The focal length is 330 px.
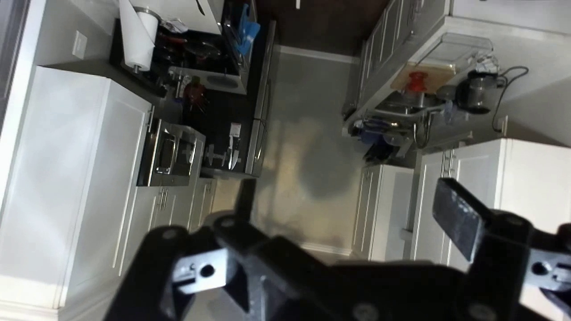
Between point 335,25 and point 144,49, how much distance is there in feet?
8.198

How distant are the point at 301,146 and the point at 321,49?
1312mm

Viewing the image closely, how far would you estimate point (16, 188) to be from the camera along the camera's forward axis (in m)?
1.372

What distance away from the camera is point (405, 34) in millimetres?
2225

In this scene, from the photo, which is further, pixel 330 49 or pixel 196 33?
pixel 330 49

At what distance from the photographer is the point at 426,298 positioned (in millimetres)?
84

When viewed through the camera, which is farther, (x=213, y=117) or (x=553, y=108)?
(x=213, y=117)

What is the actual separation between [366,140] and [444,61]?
198.8 centimetres

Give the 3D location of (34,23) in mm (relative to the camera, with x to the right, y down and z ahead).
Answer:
(-1070, -582, 1387)

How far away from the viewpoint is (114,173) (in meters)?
1.618

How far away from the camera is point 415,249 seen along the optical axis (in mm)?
2408

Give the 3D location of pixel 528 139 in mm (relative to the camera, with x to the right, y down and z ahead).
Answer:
(1366, -122, 1854)

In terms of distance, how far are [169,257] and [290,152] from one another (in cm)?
421.5

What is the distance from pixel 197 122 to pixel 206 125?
118mm

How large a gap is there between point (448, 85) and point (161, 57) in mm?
2121

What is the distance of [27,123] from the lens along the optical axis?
140.2 cm

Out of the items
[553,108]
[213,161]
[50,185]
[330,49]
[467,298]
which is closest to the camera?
[467,298]

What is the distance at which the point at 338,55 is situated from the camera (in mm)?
4471

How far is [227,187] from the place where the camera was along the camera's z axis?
13.635ft

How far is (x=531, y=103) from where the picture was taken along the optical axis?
1895mm

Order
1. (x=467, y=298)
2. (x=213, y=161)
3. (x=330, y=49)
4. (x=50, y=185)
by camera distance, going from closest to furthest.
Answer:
(x=467, y=298), (x=50, y=185), (x=213, y=161), (x=330, y=49)

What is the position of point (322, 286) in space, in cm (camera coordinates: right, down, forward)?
(0.8, 3.0, 7.8)

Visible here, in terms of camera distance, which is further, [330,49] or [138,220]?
[330,49]
